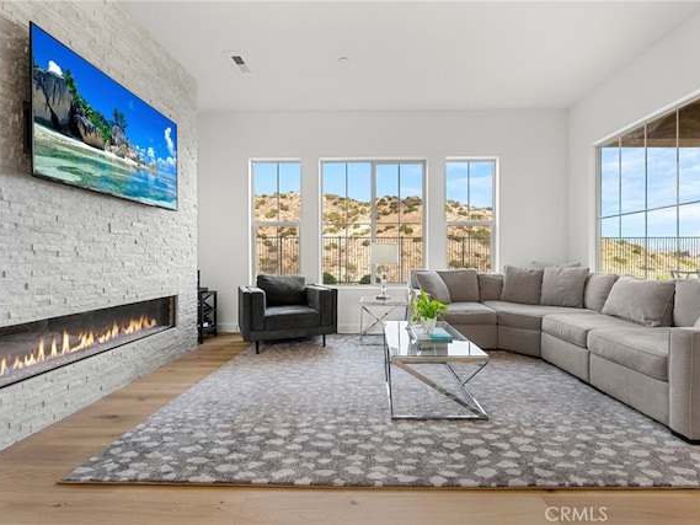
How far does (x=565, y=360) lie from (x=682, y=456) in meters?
1.54

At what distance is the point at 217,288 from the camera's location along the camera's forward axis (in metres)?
5.96

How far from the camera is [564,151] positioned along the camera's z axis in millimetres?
5760

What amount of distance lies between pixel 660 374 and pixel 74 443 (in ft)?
11.0

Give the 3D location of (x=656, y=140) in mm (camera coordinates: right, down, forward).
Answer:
(2934, -1165, 4098)

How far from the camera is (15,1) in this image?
95.6 inches

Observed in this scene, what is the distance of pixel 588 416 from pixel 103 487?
8.88 ft

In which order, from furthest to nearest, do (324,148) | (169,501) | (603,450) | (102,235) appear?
1. (324,148)
2. (102,235)
3. (603,450)
4. (169,501)

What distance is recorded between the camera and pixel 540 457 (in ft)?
7.02

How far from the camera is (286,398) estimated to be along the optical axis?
307 cm

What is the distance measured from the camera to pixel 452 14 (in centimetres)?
343

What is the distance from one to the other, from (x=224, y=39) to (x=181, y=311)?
8.69ft

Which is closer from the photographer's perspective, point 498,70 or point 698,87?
point 698,87

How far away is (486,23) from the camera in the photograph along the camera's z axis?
3.57 metres

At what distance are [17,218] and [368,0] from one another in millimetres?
2744

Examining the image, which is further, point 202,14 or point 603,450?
point 202,14

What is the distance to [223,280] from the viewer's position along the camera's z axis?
5.94m

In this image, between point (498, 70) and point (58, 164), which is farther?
point (498, 70)

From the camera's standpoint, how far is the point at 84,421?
2721 millimetres

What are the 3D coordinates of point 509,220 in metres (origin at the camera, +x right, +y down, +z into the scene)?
(2.16, -0.56, 5.81)

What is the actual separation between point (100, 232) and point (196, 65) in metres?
2.23

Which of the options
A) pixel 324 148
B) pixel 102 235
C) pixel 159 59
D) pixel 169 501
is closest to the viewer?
pixel 169 501

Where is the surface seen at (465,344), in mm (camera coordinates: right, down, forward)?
(795, 567, 2962)
